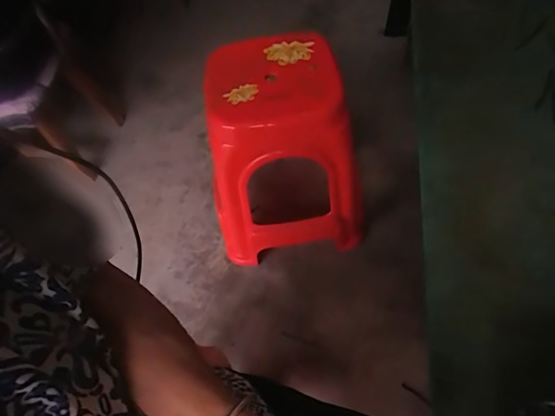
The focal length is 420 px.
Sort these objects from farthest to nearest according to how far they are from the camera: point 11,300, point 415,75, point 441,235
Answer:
1. point 415,75
2. point 441,235
3. point 11,300

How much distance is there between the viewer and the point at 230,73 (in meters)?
0.888

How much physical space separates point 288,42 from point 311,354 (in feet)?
2.407

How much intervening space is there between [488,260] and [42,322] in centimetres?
42.9

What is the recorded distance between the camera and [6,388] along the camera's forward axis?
0.215m

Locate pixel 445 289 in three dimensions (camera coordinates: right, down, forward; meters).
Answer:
(0.185, 0.090, 0.462)

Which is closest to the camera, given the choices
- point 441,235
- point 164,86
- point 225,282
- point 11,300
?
point 11,300

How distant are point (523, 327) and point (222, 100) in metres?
0.672

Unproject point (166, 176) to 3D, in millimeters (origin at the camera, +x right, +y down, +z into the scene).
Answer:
(-374, -108, 1412)

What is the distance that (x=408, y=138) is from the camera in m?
1.084

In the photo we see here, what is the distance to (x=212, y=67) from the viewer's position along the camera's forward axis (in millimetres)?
901

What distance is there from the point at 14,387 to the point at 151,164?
1.289 meters

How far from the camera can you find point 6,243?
0.224 m

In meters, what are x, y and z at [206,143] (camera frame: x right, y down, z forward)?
(-0.237, -0.213, 1.392)

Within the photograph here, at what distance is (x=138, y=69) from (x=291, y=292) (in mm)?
1246

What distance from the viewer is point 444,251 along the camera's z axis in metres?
0.475

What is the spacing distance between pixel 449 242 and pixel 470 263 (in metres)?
0.032

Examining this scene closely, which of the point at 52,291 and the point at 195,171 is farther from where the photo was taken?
the point at 195,171

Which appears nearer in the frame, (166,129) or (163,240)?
(163,240)

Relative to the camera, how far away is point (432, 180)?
0.516 meters

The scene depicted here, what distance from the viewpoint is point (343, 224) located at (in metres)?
0.987

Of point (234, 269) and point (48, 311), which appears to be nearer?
point (48, 311)

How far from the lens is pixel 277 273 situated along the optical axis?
110.3 centimetres
